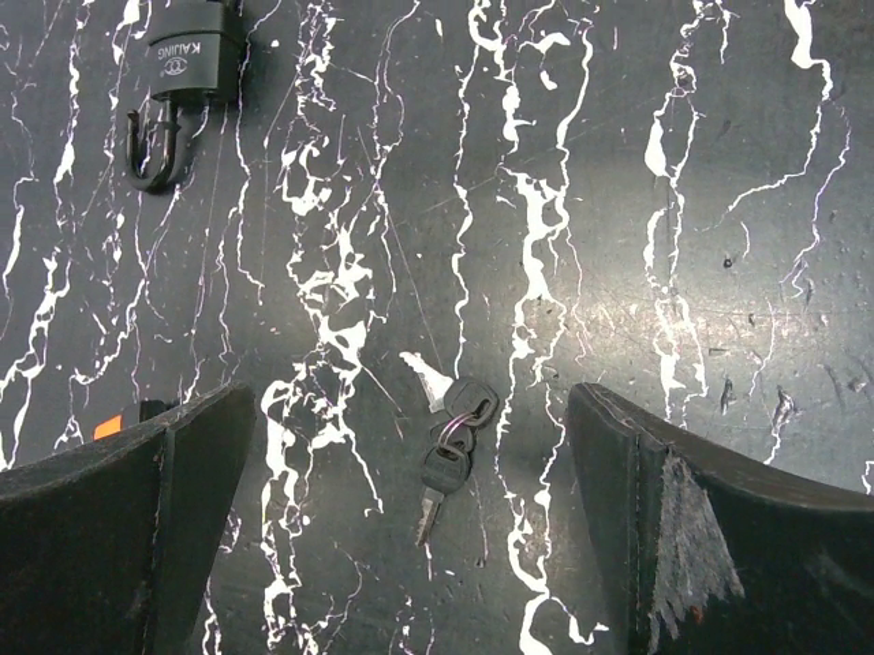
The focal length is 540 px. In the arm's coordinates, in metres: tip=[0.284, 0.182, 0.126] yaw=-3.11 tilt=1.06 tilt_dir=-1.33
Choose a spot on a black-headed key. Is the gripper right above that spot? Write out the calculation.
Black-headed key: at (471, 396)
Spot straight below the gripper: (495, 398)
Offset right in the picture ≈ -0.011 m
Offset up in the picture ≈ 0.001 m
Picture right, in the arm's axes = (cos(yaw), sin(yaw)) = (cos(-3.11), sin(-3.11)) = (-1.000, -0.032)
Picture up, in the arm's axes = (-sin(yaw), cos(yaw)) = (0.032, -1.000)
Move = offset right * picture right + offset up * picture up = -0.011 * (-1.000, -0.032) + 0.001 * (0.032, -1.000) = (0.011, -0.001) m
Target = tip + move = (0.284, 0.182) + (0.011, -0.001) = (0.295, 0.181) m
Length of the move = sqrt(0.011^2 + (-0.001)^2) = 0.011 m
Lined up (within 0.02 m)? 0.011 < 0.02, so yes
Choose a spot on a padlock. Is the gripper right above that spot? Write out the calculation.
Padlock: at (195, 37)
Spot straight below the gripper: (495, 398)
Offset right in the picture ≈ -0.158 m
Offset up in the picture ≈ 0.200 m
Picture right, in the arm's axes = (cos(yaw), sin(yaw)) = (cos(-3.11), sin(-3.11)) = (-1.000, -0.032)
Picture up, in the arm's axes = (-sin(yaw), cos(yaw)) = (0.032, -1.000)
Move = offset right * picture right + offset up * picture up = -0.158 * (-1.000, -0.032) + 0.200 * (0.032, -1.000) = (0.164, -0.195) m
Target = tip + move = (0.284, 0.182) + (0.164, -0.195) = (0.448, -0.013) m
Length of the move = sqrt(0.164^2 + (-0.195)^2) = 0.255 m
Lined up (within 0.02 m)? 0.255 >= 0.02, so no
